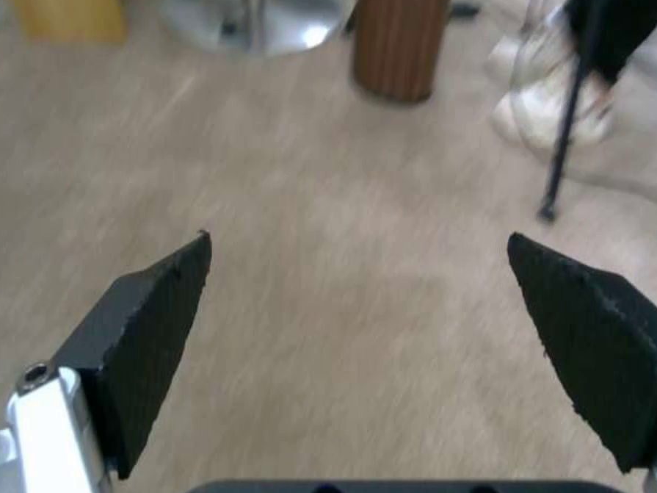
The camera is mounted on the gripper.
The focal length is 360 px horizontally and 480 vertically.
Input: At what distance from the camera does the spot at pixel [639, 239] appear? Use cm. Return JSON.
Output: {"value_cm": 68.4}
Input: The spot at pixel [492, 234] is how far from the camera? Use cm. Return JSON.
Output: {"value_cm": 64.1}
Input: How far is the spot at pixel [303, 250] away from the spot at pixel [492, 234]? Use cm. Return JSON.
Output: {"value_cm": 34.3}
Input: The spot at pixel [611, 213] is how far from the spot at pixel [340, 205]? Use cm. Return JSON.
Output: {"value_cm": 56.4}
